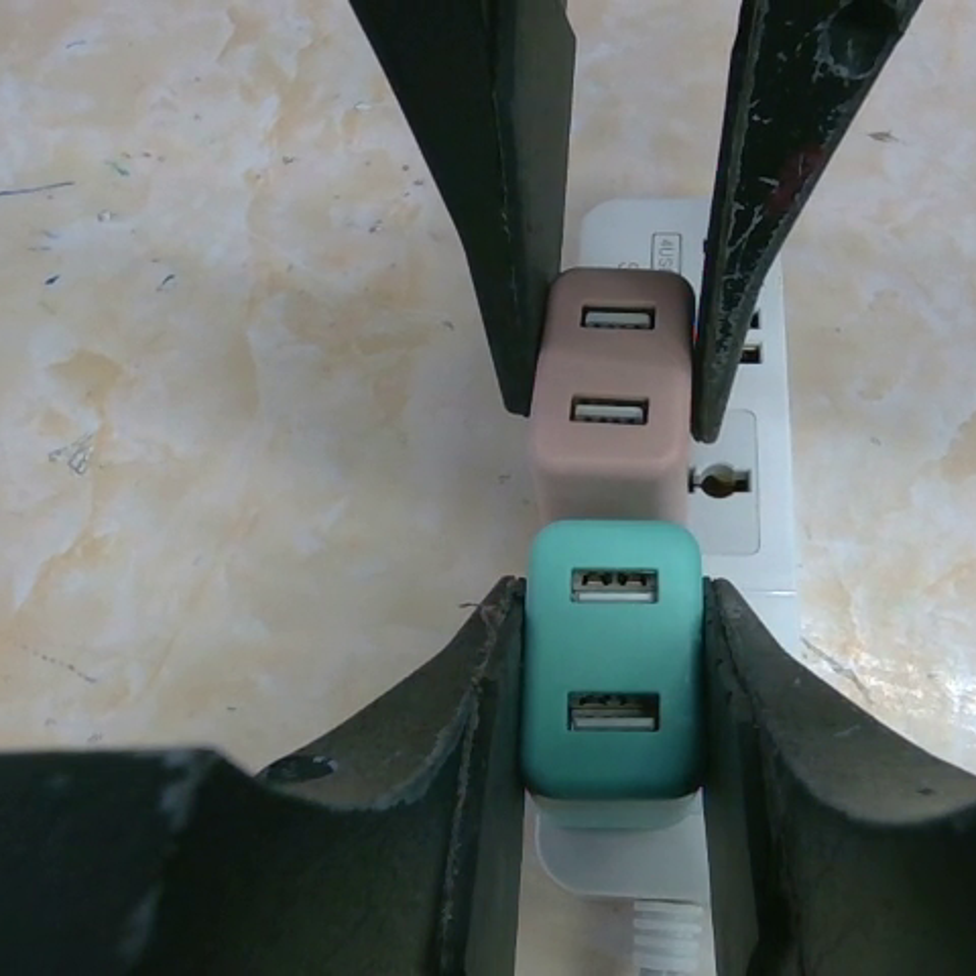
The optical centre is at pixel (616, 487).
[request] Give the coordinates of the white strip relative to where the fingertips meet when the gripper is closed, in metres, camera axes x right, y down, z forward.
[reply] (0.030, -0.012, 0.052)
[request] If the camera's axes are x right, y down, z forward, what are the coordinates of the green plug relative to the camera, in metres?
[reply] (-0.001, 0.029, 0.120)
